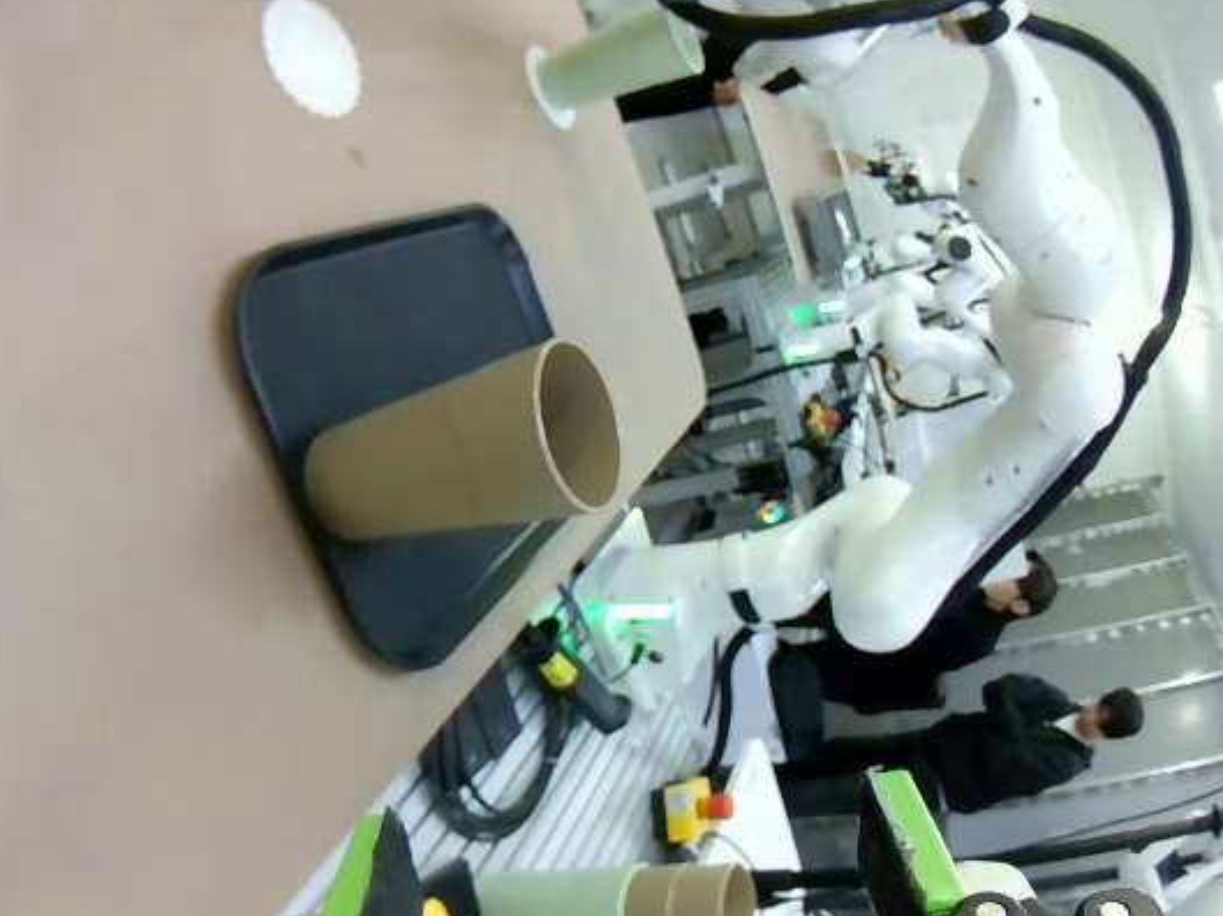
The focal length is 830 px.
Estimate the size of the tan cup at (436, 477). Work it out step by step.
Real size: about 16.2 cm
Edges: (324, 521), (612, 409)
Size in the image = sqrt((612 - 324)^2 + (521 - 409)^2) = 309 px
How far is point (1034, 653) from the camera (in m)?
3.809
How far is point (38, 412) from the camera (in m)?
0.286
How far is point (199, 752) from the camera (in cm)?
34.1
